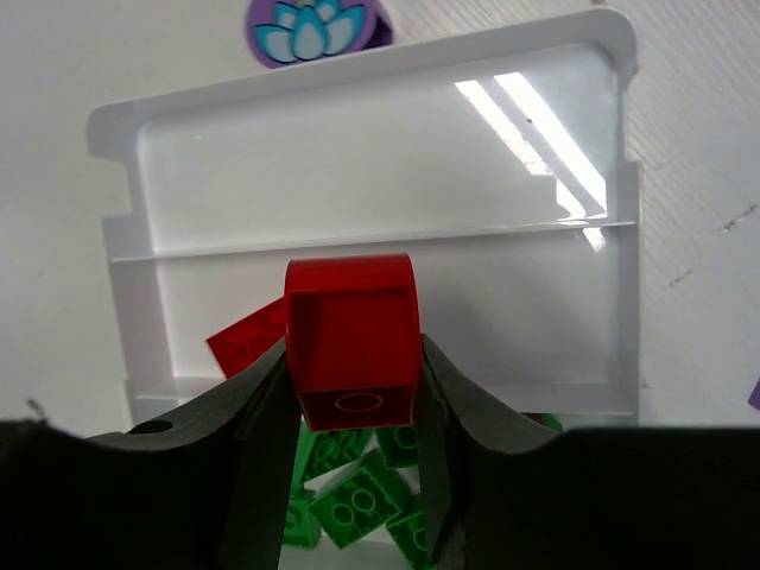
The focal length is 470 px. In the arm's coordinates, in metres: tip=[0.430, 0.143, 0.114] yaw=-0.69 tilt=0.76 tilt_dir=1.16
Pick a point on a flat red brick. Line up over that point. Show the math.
Flat red brick: at (247, 337)
Spot straight below the gripper: (360, 343)
Gap right in the picture ≈ -0.088 m
Gap up in the picture ≈ -0.025 m
Picture right, in the arm's axes = (cos(yaw), sin(yaw)) = (cos(-0.69), sin(-0.69)) = (0.771, -0.637)
Picture up, in the arm's axes = (-sin(yaw), cos(yaw)) = (0.637, 0.771)
Move = gap right × picture right + gap up × picture up = -0.088 × (0.771, -0.637) + (-0.025) × (0.637, 0.771) = (-0.084, 0.037) m
Target = tip + move = (0.430, 0.143) + (-0.084, 0.037) = (0.346, 0.180) m
Length of the move = √((-0.084)² + 0.037²) = 0.092 m
Already lined up (within 0.02 m)? 0.092 ≥ 0.02, so no
